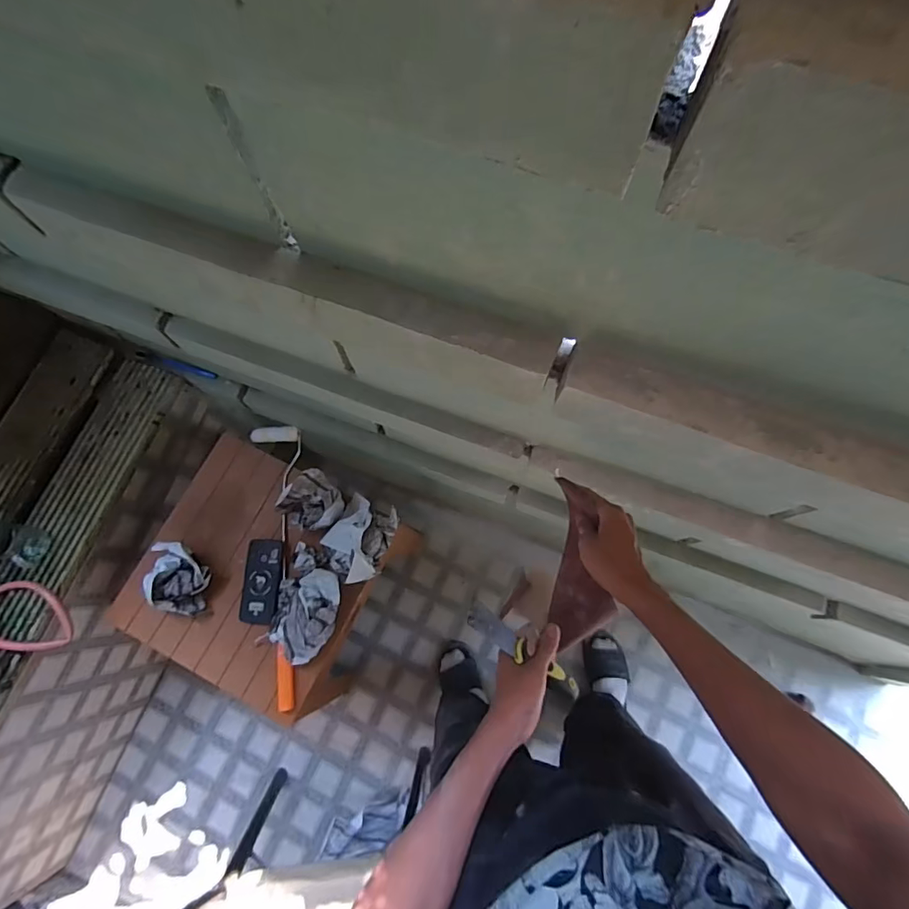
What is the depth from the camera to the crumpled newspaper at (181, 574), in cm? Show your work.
Edge pixels: (176, 542), (176, 615)
Physical span across the view ≈ 15.0 cm
Span in the image = 615 - 542 = 73 px
Focal length ≈ 490 px
Distance from the camera = focal length × physical span / span in the image = 490 × 15.0 / 73 = 100.7 cm
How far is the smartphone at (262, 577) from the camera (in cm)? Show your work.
Edge pixels: (268, 539), (256, 625)
Physical span across the view ≈ 18.5 cm
Span in the image = √((268 - 256)² + (625 - 539)²) = 87 px
Distance from the camera = focal length × physical span / span in the image = 490 × 18.5 / 87 = 104.2 cm
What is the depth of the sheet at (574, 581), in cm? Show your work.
Edge pixels: (572, 482), (561, 652)
Physical span across the view ≈ 21.3 cm
Span in the image = √((572 - 561)² + (652 - 482)²) = 170 px
Distance from the camera = focal length × physical span / span in the image = 490 × 21.3 / 170 = 61.4 cm
